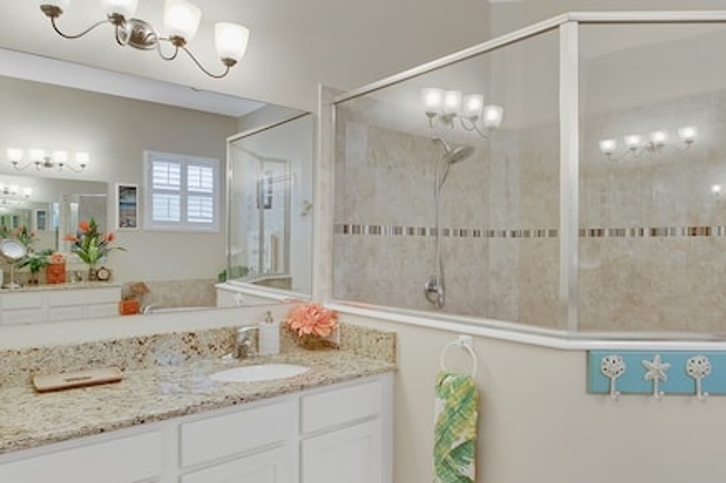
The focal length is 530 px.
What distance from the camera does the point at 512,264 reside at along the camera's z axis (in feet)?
9.64

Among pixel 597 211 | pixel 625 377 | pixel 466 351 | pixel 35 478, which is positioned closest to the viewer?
pixel 35 478

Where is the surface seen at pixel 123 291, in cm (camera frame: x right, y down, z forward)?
(-92, 19, 206)

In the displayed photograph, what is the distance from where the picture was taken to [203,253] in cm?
227

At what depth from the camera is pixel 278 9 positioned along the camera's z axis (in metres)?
2.47

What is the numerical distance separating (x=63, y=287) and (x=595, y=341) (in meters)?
1.84

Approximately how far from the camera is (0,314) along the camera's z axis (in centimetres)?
180

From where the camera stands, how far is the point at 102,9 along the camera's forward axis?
6.54ft

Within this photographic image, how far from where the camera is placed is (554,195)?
222 centimetres

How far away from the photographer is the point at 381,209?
9.14ft

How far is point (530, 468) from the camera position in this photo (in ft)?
5.69

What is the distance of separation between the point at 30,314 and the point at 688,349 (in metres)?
2.16

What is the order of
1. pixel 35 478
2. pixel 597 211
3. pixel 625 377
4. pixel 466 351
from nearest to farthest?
pixel 35 478 → pixel 625 377 → pixel 466 351 → pixel 597 211

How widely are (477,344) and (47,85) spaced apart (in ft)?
5.87

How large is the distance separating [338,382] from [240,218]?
2.92 ft

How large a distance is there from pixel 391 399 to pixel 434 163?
137 centimetres

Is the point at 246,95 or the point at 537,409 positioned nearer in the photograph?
the point at 537,409

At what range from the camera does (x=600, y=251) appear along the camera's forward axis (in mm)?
2332

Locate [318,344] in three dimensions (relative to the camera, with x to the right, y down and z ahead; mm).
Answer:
(-207, 481, 2461)

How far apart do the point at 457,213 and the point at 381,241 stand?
0.55 metres

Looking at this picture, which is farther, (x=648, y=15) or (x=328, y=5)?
(x=328, y=5)

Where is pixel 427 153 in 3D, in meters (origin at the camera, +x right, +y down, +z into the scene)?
(0.36, -0.49, 2.94)

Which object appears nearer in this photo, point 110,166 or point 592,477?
point 592,477
